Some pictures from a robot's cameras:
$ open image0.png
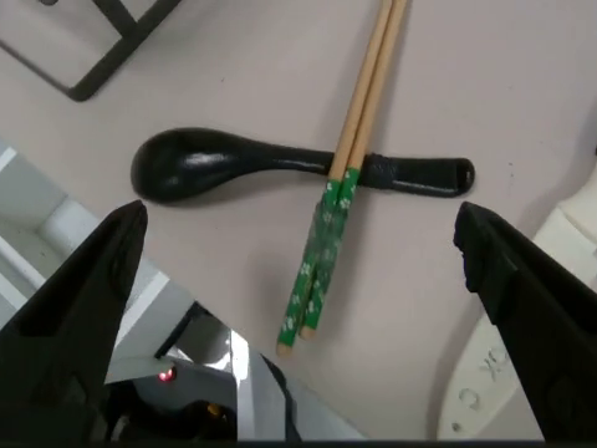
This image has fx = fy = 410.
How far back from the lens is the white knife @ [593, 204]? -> 0.19 meters.
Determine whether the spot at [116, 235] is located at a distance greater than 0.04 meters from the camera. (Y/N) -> Y.
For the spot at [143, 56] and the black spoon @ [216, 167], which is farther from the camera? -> The spot at [143, 56].
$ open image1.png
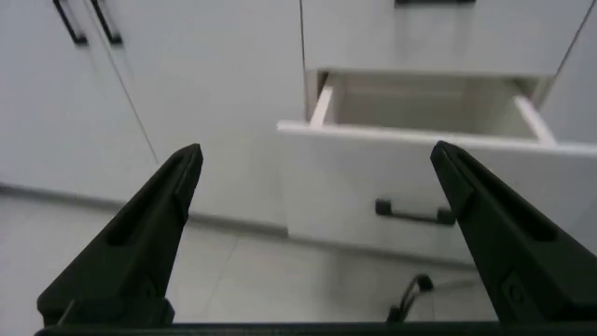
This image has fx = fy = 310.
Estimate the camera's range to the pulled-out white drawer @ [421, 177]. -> 0.38 meters.
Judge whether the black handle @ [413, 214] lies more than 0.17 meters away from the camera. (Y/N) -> Y.
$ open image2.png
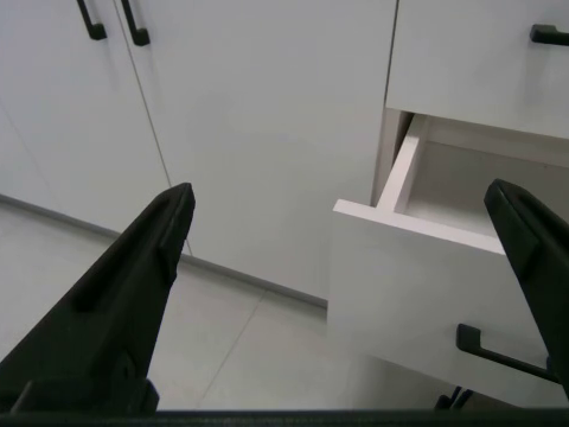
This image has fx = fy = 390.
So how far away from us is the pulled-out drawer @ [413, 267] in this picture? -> 0.35 meters.
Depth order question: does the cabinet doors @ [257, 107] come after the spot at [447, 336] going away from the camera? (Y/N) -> Y.
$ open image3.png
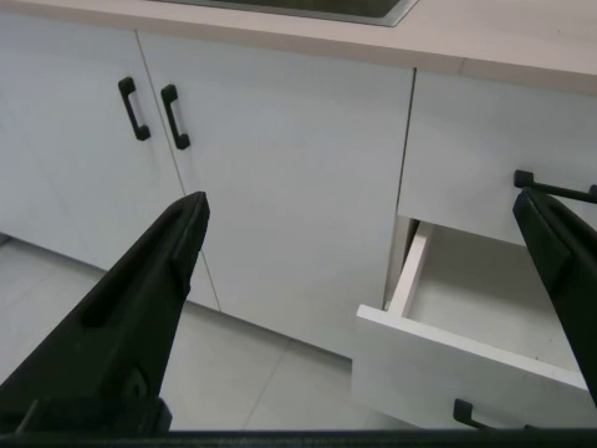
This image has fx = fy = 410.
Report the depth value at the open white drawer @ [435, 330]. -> 0.44 meters.
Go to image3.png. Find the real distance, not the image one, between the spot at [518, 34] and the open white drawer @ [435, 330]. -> 0.36 meters.
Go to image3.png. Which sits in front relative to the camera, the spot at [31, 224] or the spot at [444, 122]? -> The spot at [444, 122].
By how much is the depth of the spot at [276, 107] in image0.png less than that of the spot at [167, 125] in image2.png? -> 0.43 meters.
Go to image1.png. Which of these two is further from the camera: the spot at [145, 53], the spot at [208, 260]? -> The spot at [208, 260].
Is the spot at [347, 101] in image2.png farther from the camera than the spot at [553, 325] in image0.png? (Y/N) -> Y.
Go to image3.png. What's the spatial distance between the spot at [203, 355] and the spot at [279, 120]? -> 0.66 meters.
